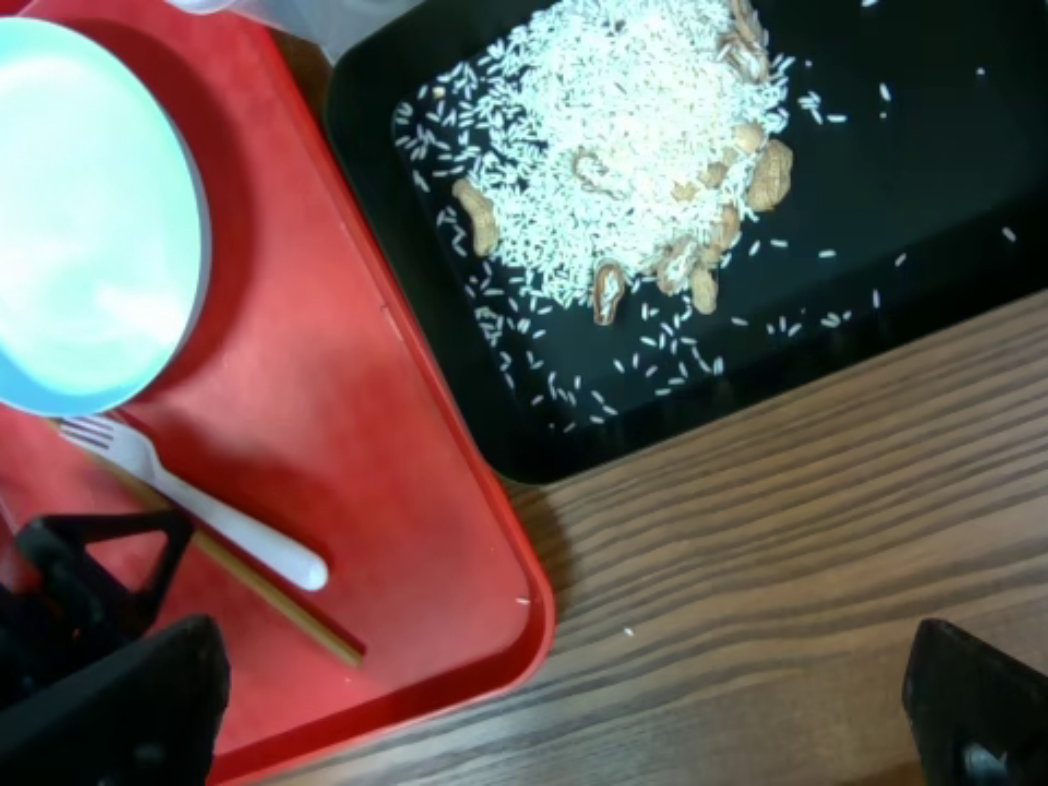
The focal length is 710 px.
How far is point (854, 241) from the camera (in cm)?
28.1
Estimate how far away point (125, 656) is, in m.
0.08
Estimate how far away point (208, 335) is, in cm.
34.9
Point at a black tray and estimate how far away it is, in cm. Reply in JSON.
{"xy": [1044, 138], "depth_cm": 26.1}
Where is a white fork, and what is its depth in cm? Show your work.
Pixel: (99, 435)
Edges: (75, 418), (325, 577)
Size in pixels = √((325 - 75)² + (577 - 418)²) = 296 px
True size ≈ 15.9 cm
Depth = focal length · true size / size in pixels = 710 · 15.9 / 296 = 38.1 cm
